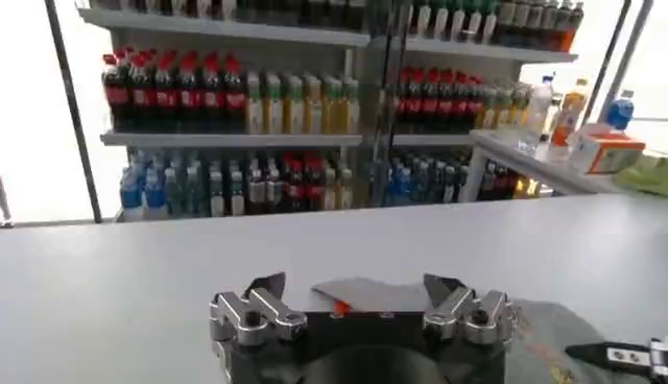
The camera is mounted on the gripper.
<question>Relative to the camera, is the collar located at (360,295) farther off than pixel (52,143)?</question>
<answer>No.</answer>
